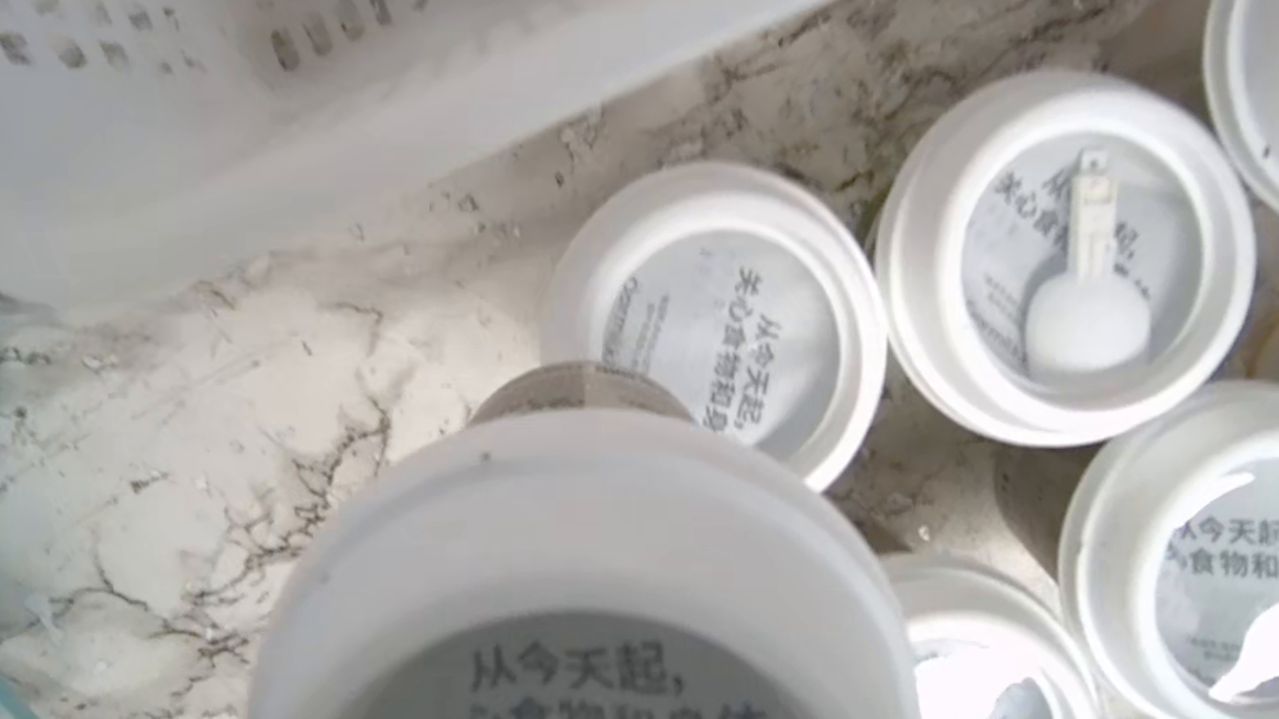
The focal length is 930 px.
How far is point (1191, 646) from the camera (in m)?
0.19
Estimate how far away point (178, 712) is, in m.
0.28
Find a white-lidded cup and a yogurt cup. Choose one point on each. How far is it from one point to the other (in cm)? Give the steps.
White-lidded cup: pixel (967, 237), depth: about 19.1 cm
Yogurt cup: pixel (710, 290), depth: about 18.3 cm
Offset across the image: about 5.5 cm
Depth offset = 19.1 - 18.3 = 0.8 cm
Straight-line distance = sqrt(offset across the image^2 + depth offset^2) = sqrt(5.5^2 + 0.8^2) = 5.6 cm
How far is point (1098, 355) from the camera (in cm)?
18.7
